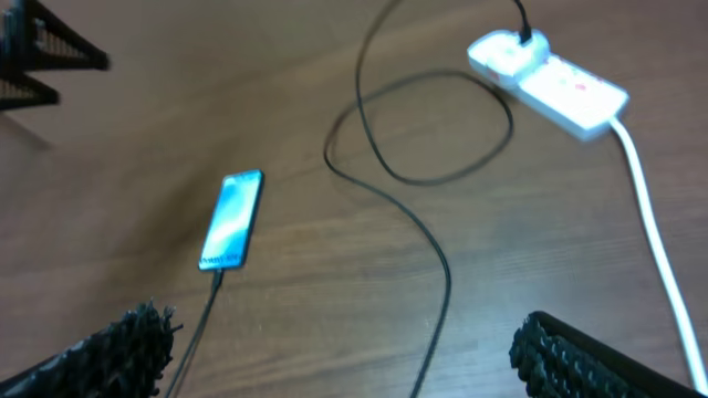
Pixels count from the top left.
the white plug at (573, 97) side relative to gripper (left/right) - right
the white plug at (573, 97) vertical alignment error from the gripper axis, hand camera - 8 millimeters up
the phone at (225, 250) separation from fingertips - 439 millimeters
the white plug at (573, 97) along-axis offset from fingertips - 337 millimeters
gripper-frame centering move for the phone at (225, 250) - 176 millimeters left / 201 millimeters down
